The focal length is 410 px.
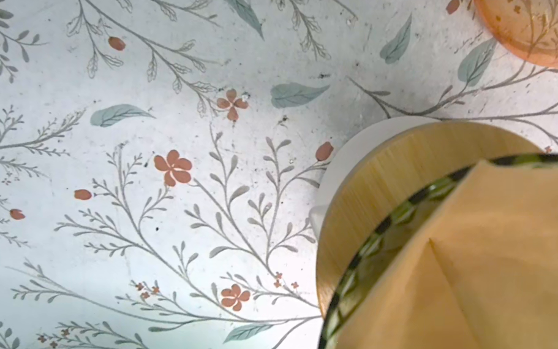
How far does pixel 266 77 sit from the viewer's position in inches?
9.05

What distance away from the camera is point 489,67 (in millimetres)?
212

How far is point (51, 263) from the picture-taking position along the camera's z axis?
0.863 feet

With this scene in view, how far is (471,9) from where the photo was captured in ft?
0.685

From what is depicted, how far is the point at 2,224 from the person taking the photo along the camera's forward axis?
0.861 ft

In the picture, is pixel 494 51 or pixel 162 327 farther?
pixel 162 327

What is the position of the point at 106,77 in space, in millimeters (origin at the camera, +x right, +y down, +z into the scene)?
(-85, -46, 241)

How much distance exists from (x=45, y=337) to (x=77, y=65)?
0.486 ft

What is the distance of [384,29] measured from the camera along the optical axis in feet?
0.712

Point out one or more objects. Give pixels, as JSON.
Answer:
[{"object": "coffee filter", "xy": [511, 335]}, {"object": "dripper", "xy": [379, 234]}]

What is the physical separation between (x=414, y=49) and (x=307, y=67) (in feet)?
0.194

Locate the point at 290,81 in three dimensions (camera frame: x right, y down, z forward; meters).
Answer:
(0.009, -0.047, 0.228)

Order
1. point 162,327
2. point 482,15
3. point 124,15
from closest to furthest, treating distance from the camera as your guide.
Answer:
point 482,15 < point 124,15 < point 162,327

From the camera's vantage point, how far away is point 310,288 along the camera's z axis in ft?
0.809

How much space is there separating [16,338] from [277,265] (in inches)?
6.12

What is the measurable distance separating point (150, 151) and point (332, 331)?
0.600 ft

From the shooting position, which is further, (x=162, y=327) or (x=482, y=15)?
(x=162, y=327)

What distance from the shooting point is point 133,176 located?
0.815ft
